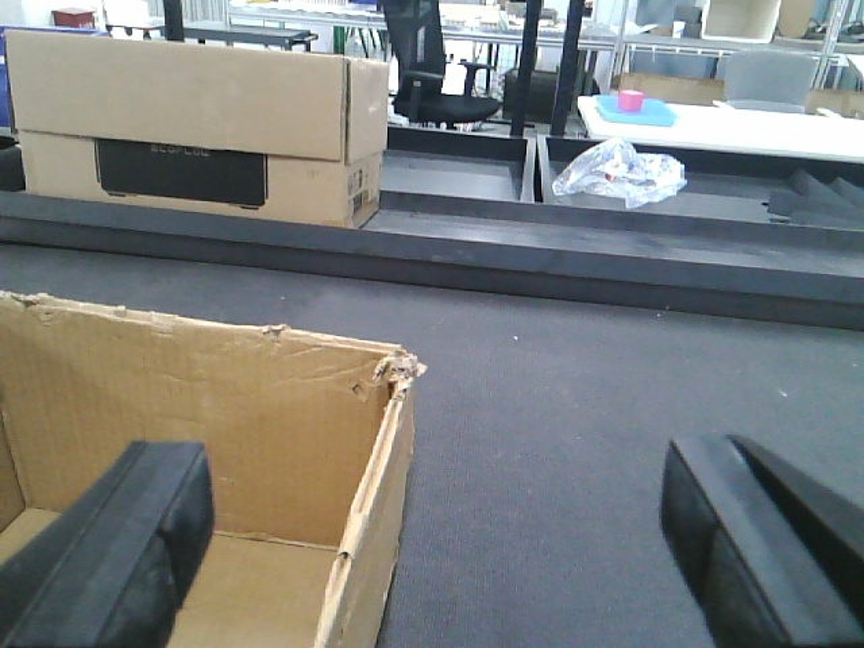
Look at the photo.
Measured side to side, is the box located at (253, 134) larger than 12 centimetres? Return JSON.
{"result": true}
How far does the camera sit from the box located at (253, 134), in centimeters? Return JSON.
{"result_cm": 87.7}
